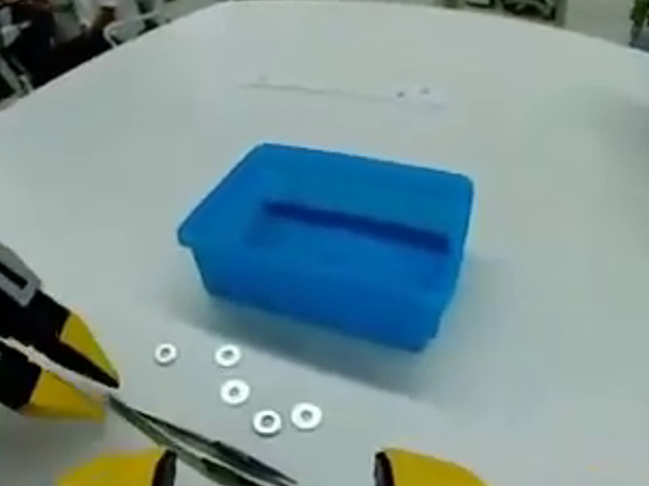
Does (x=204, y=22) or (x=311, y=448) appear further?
(x=204, y=22)

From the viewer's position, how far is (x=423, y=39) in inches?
28.80

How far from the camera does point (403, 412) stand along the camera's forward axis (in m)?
0.236

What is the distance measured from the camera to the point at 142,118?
54.3 cm

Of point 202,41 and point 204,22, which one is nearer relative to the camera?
point 202,41

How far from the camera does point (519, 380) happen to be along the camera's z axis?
245mm

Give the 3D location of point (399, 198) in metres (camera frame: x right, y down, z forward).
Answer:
(0.056, -0.033, 0.330)

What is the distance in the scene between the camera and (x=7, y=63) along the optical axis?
5.704 feet

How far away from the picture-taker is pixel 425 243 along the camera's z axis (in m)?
0.331

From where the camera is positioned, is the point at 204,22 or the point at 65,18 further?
the point at 65,18

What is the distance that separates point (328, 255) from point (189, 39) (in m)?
0.719

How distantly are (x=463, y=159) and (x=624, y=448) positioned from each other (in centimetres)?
30.4

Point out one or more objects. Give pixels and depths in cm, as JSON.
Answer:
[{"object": "container", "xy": [330, 234], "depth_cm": 34.5}, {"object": "washers", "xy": [232, 390], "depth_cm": 24.8}]

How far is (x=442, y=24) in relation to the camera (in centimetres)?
81.6

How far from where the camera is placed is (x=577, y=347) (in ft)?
0.844

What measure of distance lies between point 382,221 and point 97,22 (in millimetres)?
2011

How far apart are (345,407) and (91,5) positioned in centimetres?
214.2

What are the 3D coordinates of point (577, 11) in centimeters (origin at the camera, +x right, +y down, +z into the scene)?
(141.5, -122.1, 194.7)
